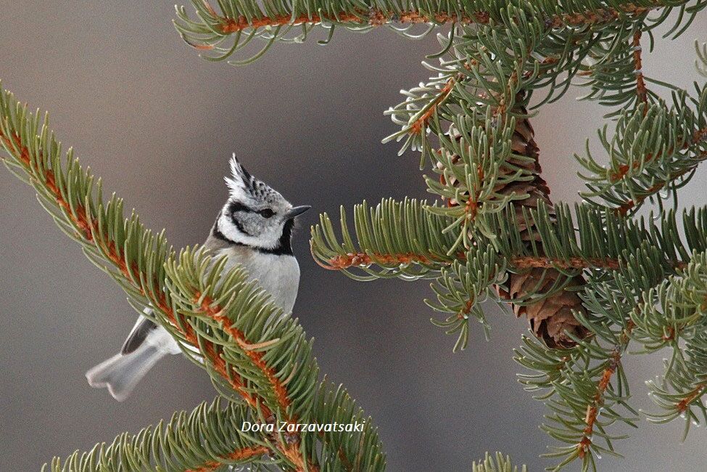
Would you mind estimating how wide the pine cone at (525, 283) is?
about 0.039 m
Would you mind estimating how wide the brown twig at (602, 391) is?
about 0.003 m
how long the brown twig at (602, 391) is?
about 0.063 m
Work out how far the pine cone at (525, 283) is from the camera's viewpoint.
about 0.528 m
Figure out the length of the orange twig at (431, 258).
about 0.168 m
Can u tell how long the pine cone at (525, 283) is
about 0.115 m
